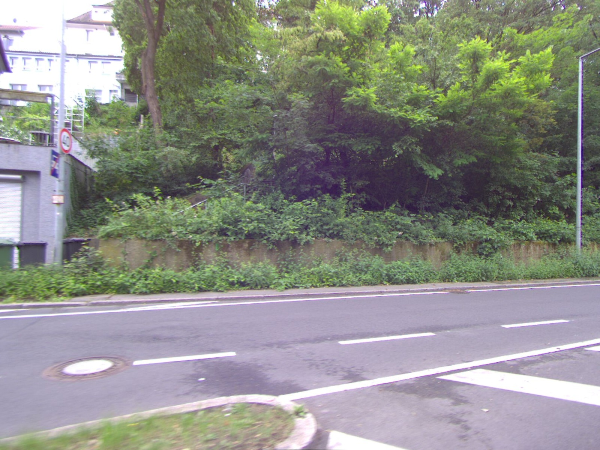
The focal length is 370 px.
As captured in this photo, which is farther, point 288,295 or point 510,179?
point 510,179

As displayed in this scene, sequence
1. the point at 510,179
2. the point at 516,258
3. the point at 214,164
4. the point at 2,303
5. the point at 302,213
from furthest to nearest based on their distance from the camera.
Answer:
1. the point at 214,164
2. the point at 510,179
3. the point at 516,258
4. the point at 302,213
5. the point at 2,303

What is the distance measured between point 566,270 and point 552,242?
1.77 metres

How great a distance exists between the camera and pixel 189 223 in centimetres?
1055

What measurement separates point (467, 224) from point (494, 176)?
167 inches

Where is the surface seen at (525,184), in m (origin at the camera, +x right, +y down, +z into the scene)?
(9.63, -1.66, 15.69)

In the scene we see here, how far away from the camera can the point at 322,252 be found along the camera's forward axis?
36.1 feet

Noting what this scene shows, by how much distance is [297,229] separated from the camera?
1148 centimetres

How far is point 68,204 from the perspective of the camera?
42.8ft

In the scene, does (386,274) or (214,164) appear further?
(214,164)

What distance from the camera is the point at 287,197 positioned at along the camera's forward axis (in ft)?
45.1

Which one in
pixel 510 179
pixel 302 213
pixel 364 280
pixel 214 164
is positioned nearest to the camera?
pixel 364 280

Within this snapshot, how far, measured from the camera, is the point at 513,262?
13659 millimetres

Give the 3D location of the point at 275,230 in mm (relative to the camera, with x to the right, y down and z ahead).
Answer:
(-724, 160, 10732)

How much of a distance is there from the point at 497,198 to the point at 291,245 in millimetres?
11296

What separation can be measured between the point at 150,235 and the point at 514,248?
12.7 metres

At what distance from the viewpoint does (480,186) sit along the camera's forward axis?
16.4 meters

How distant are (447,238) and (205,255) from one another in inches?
324

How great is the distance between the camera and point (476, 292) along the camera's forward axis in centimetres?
946

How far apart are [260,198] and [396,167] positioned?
620cm

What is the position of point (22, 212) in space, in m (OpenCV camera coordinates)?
(-8.70, -0.38, 11.64)

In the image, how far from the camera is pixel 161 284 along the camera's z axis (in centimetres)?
876

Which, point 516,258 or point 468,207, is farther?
point 468,207
